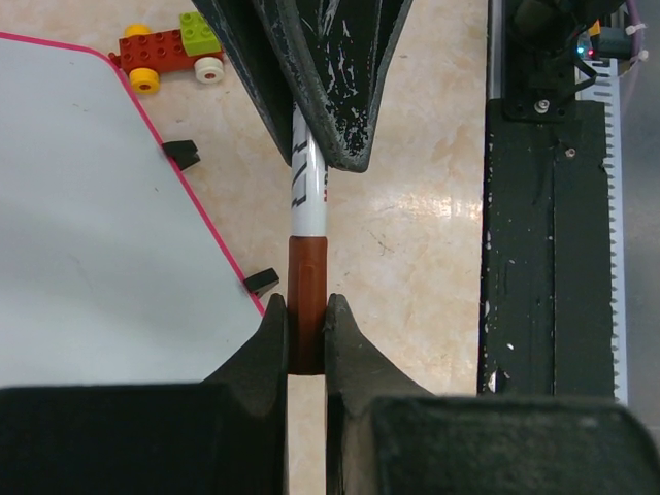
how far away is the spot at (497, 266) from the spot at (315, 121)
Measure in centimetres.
approx. 35.1cm
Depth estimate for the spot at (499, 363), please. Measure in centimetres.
approx. 40.7cm
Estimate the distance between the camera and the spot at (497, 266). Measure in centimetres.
approx. 42.3cm
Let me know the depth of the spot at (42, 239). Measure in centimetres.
approx. 27.5cm
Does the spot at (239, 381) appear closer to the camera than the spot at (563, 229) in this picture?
yes
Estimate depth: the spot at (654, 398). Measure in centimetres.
approx. 40.4cm
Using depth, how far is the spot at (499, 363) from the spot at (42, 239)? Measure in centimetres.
approx. 37.7cm
